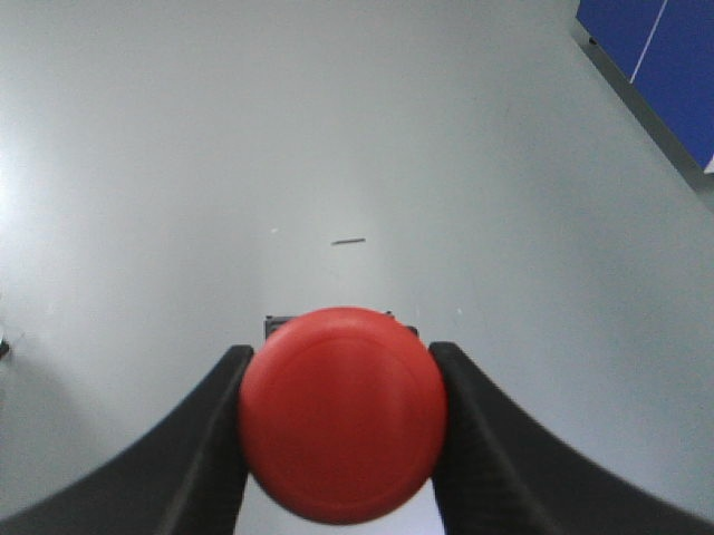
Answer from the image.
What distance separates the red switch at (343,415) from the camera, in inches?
It's about 3.8 in away.

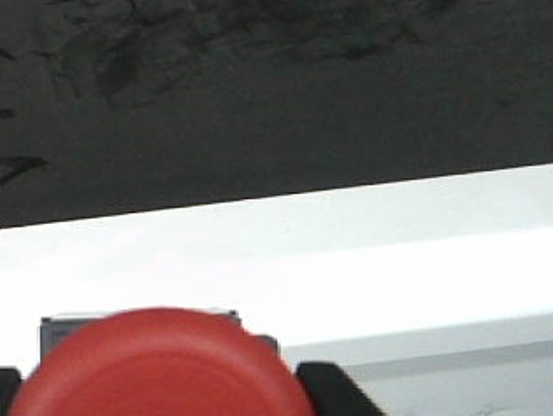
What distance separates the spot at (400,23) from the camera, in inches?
It's about 16.5 in away.

